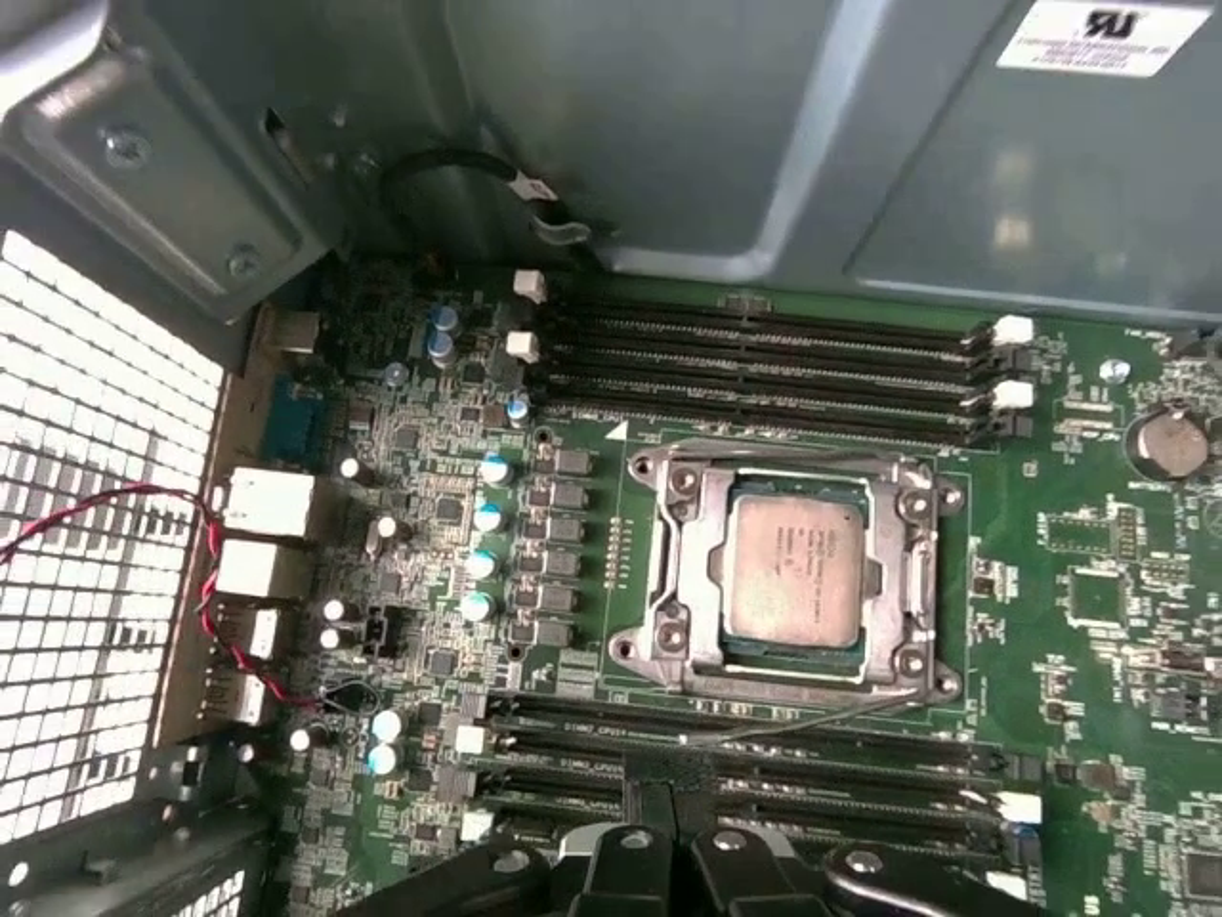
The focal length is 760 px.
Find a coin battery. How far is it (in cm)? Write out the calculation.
Location: (1167, 444)
Opposite edges: (1167, 402), (1167, 480)
Span in the image = 480 − 402 = 78 px
Actual span ≈ 2.4 cm
Depth = focal length × actual span / span in the image = 760 × 2.4 / 78 = 23.4 cm
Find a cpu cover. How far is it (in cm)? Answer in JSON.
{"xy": [898, 574], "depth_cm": 22.0}
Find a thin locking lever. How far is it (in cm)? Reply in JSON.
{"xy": [802, 723], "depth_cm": 21.7}
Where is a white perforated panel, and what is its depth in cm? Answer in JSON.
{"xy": [79, 574], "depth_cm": 15.9}
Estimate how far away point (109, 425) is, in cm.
16.2
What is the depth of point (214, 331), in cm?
19.7
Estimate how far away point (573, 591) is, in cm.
22.4
